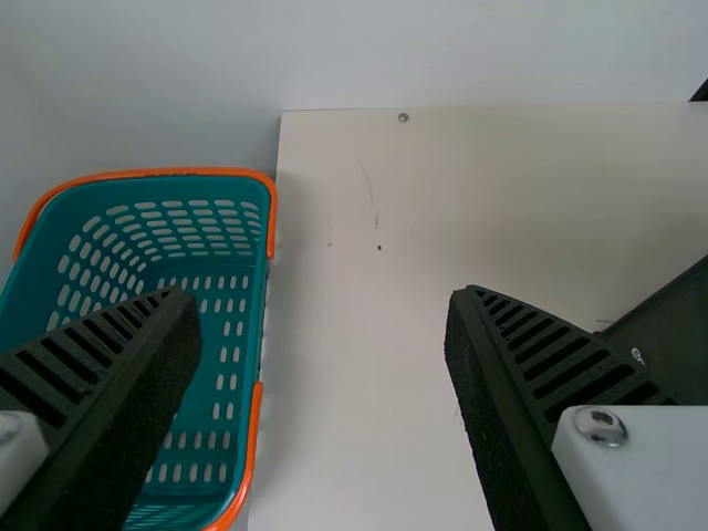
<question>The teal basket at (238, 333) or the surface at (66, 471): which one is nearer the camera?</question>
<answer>The surface at (66, 471) is closer.</answer>
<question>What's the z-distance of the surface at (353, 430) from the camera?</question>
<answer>Somewhere near 41.8cm.</answer>
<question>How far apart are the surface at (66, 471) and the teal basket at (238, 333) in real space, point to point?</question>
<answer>approx 55.8cm</answer>
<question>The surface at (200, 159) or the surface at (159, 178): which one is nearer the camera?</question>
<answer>the surface at (159, 178)</answer>
